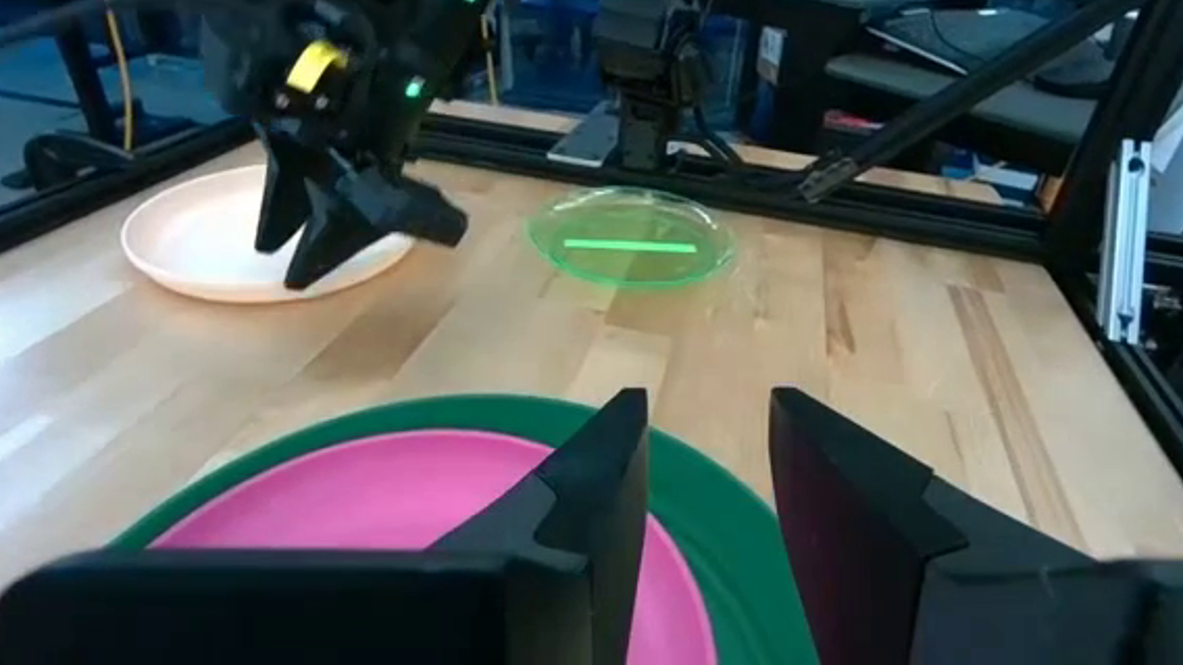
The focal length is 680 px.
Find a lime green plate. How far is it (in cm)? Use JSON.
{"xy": [625, 236], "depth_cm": 52.8}
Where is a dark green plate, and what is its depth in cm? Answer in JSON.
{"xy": [709, 509], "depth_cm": 26.5}
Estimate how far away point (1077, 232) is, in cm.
54.1
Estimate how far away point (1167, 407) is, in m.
0.404
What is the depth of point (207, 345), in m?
0.377
